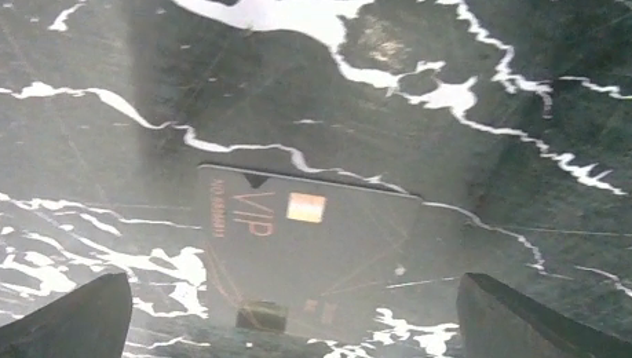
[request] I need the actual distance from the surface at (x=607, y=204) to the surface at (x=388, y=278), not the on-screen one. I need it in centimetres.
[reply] 6.1 centimetres
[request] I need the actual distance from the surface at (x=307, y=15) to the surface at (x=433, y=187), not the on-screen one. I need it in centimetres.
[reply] 5.2 centimetres
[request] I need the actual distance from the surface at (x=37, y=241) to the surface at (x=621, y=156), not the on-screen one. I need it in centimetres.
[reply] 15.5 centimetres
